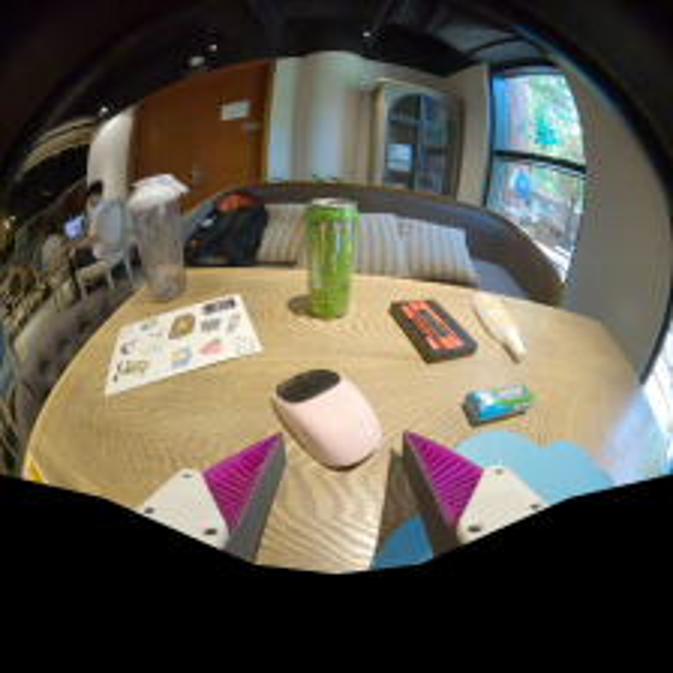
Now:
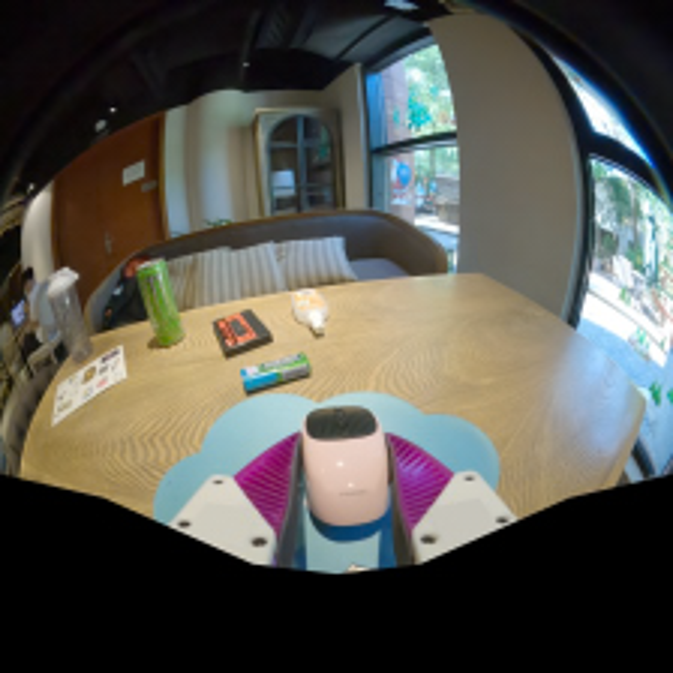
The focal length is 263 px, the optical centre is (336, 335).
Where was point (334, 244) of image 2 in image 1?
[458, 237]
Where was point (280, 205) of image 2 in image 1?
[392, 178]
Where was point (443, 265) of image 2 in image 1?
[557, 295]
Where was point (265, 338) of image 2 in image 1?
[472, 348]
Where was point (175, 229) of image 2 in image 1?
[275, 175]
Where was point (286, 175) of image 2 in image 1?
[404, 150]
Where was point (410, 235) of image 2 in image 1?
[531, 252]
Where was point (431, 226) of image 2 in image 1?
[543, 248]
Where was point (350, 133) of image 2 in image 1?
[472, 128]
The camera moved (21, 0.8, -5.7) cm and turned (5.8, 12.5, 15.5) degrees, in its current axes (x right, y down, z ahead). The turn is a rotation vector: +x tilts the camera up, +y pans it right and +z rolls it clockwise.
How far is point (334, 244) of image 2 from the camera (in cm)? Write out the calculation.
In image 1: (458, 237)
Lens distortion: too large to triangulate
Depth by eye: about 130.4 cm
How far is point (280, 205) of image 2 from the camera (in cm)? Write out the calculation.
In image 1: (392, 178)
Lens distortion: too large to triangulate
Depth by eye: about 229.4 cm
